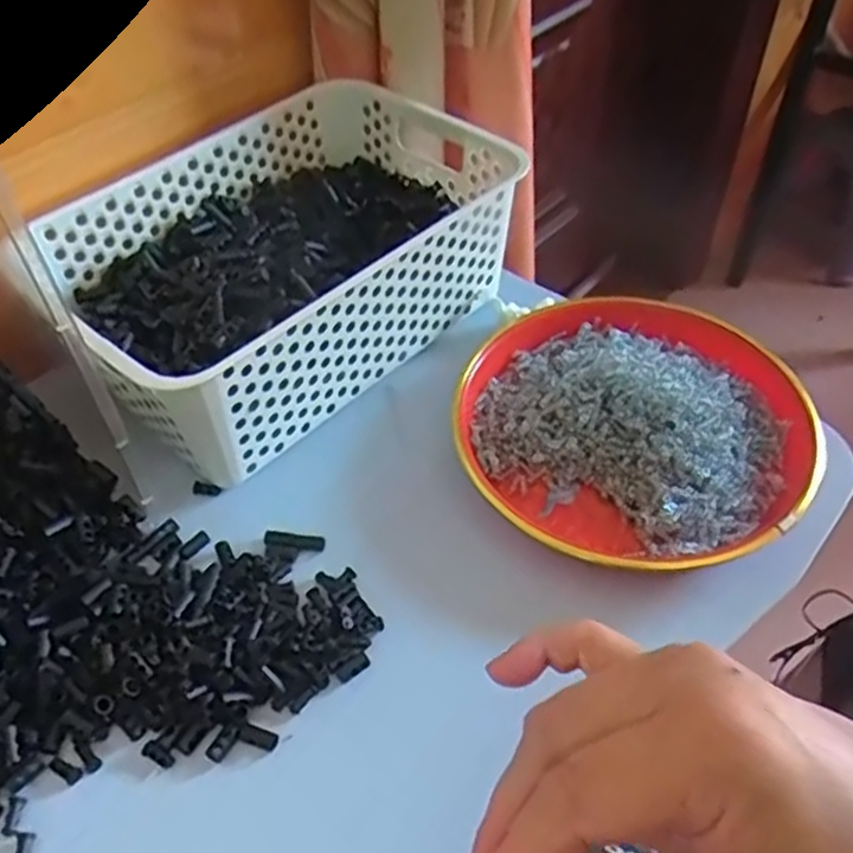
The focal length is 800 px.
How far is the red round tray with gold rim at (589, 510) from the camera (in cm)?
50.7
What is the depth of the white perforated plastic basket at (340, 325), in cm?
56.1
